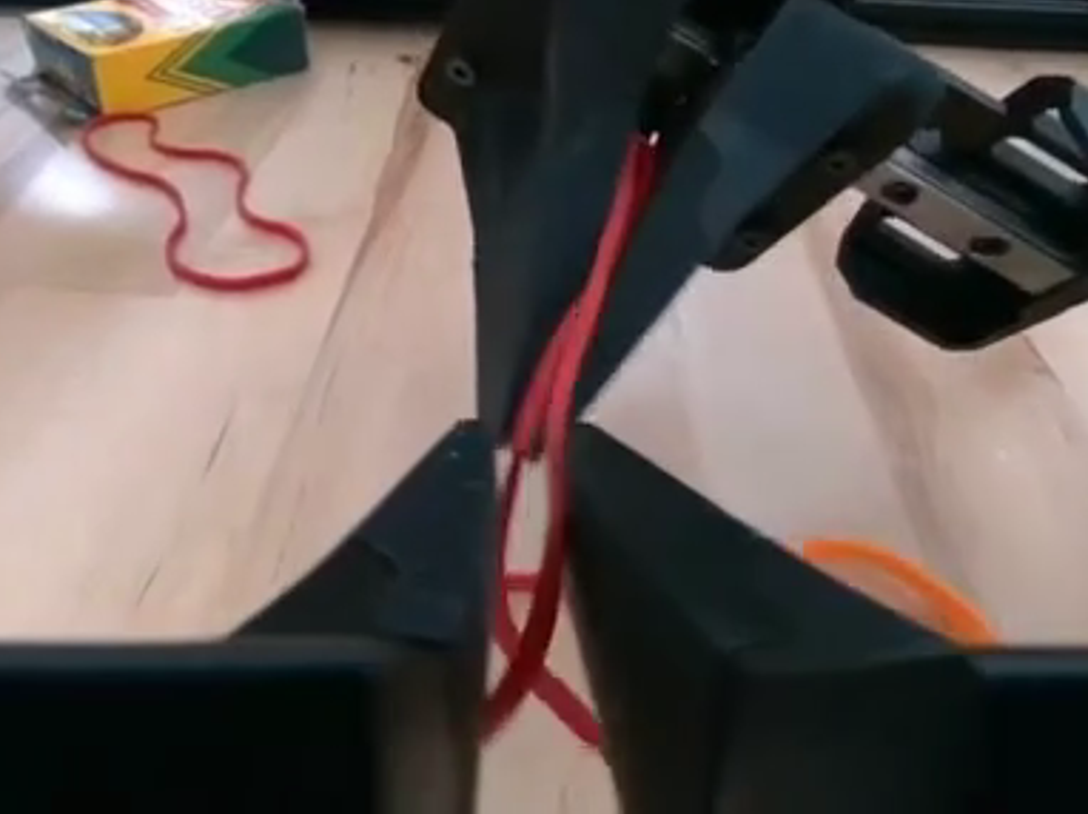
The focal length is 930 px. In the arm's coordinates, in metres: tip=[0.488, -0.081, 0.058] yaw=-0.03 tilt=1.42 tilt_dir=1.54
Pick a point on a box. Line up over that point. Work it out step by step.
Box: pixel (143, 49)
Spot straight below the gripper: (513, 801)
Error right in the picture ≈ -0.129 m
Error up in the picture ≈ 0.277 m
Picture right, in the arm's axes = (cos(yaw), sin(yaw)) = (cos(-0.03), sin(-0.03)) = (1.000, -0.030)
Picture up, in the arm's axes = (-sin(yaw), cos(yaw)) = (0.030, 1.000)
Move = error right × picture right + error up × picture up = -0.129 × (1.000, -0.030) + 0.277 × (0.030, 1.000) = (-0.121, 0.281) m
New position = tip + move = (0.488, -0.081) + (-0.121, 0.281) = (0.367, 0.200) m
Length of the move = √((-0.121)² + 0.281²) = 0.306 m
Lined up to begin with (within 0.02 m)? 0.306 ≥ 0.02, so no
